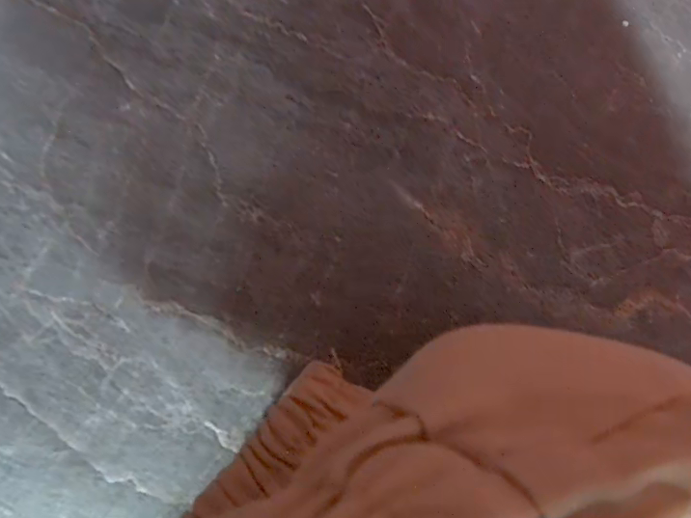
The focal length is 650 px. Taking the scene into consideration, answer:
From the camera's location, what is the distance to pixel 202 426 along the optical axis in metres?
0.18

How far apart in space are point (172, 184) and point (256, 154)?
22mm

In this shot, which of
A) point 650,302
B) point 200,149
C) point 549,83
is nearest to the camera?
point 200,149

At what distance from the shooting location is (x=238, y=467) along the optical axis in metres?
0.19

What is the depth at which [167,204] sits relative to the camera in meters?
0.17

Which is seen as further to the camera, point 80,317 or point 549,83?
point 549,83

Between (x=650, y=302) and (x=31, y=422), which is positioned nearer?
(x=31, y=422)

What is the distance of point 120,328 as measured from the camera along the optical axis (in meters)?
0.17

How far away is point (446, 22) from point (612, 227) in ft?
0.29

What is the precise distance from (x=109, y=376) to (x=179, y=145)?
0.186 ft

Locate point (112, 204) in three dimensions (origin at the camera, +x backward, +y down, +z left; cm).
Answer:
(-16.5, -1.3, 5.4)

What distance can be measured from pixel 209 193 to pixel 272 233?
0.062ft

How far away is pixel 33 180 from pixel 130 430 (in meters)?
0.06

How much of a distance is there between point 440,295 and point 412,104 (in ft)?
0.18

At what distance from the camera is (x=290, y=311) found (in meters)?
0.18

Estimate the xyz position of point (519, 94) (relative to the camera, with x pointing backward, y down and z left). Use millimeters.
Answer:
(-192, -47, -54)

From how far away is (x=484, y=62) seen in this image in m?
0.19

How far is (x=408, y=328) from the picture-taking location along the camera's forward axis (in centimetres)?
19.7

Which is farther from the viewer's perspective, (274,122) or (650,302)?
(650,302)

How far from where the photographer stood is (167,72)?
163 mm

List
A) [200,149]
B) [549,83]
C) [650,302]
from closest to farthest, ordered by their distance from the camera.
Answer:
[200,149], [549,83], [650,302]

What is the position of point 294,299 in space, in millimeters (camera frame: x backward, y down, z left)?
(-184, 10, 13)

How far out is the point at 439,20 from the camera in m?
0.18
